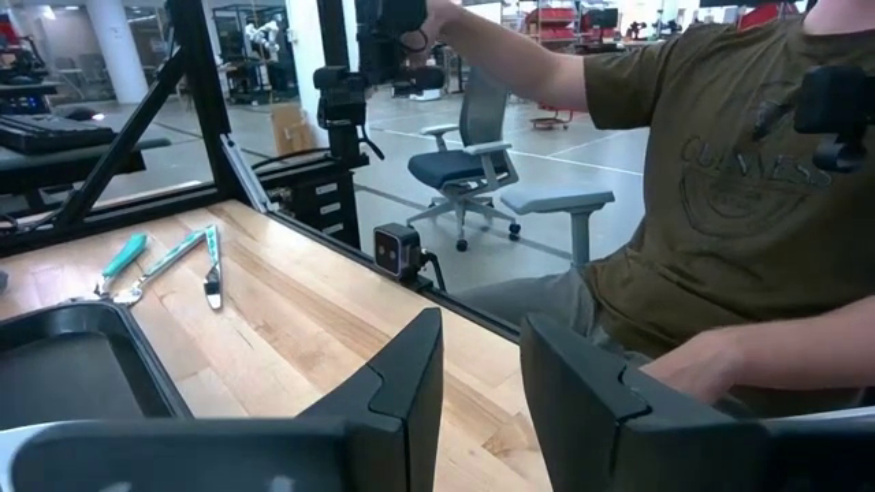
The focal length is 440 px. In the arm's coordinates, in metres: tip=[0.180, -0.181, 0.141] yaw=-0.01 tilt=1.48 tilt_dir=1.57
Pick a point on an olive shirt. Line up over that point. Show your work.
Olive shirt: at (740, 163)
Going straight down, the gripper lands: below the image
Error right in the image: about 0.284 m
Error up in the image: about 0.342 m
Image right, in the arm's axes = (cos(yaw), sin(yaw)) = (cos(-0.01), sin(-0.01)) = (1.000, -0.010)
Image up, in the arm's axes = (-sin(yaw), cos(yaw)) = (0.010, 1.000)
Move = error right * image right + error up * image up = 0.284 * (1.000, -0.010) + 0.342 * (0.010, 1.000) = (0.287, 0.339) m
Target = tip + move = (0.180, -0.181) + (0.287, 0.339) = (0.467, 0.158) m
Distance to move = sqrt(0.287^2 + 0.339^2) = 0.444 m
Lined up before the move (within 0.02 m)? 0.444 >= 0.02, so no
